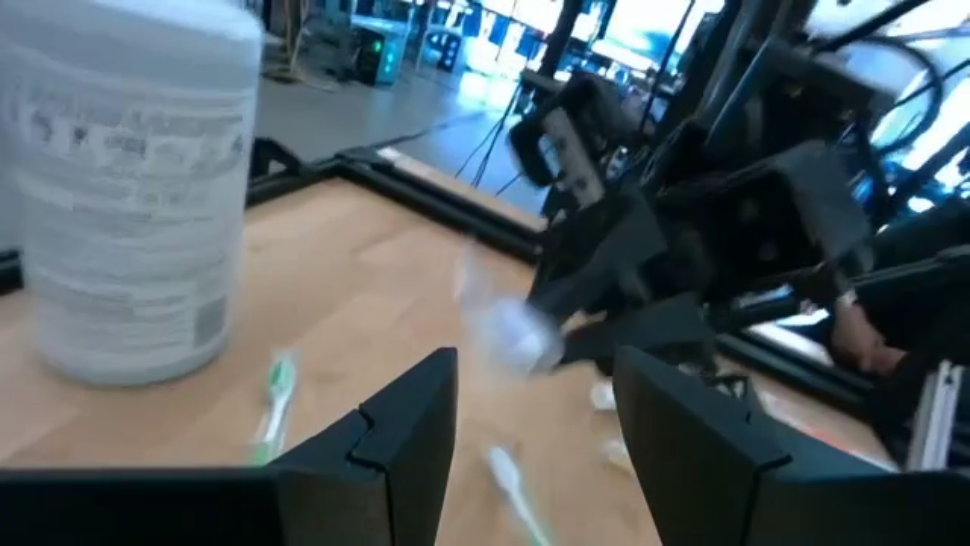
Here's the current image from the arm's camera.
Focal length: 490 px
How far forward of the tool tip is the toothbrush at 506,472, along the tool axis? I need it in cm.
About 16.0 cm along the axis.

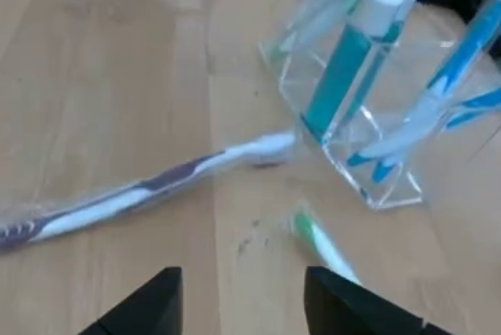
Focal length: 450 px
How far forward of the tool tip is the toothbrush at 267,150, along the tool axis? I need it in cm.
About 16.7 cm along the axis.

